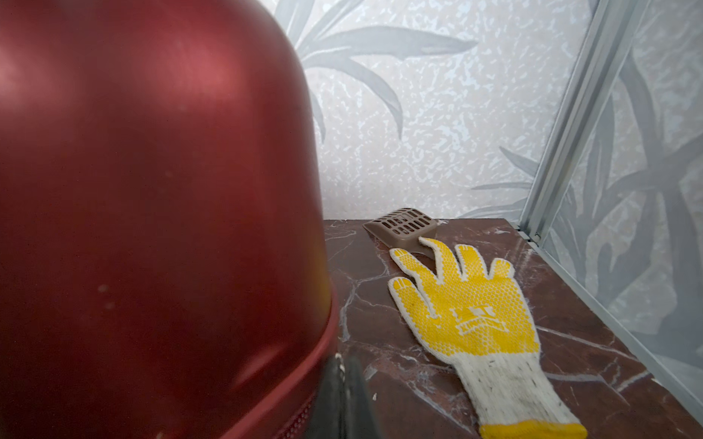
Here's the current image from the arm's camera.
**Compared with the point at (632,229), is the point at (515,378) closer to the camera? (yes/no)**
Yes.

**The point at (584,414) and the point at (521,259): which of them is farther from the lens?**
The point at (521,259).

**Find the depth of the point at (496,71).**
14.7 in.

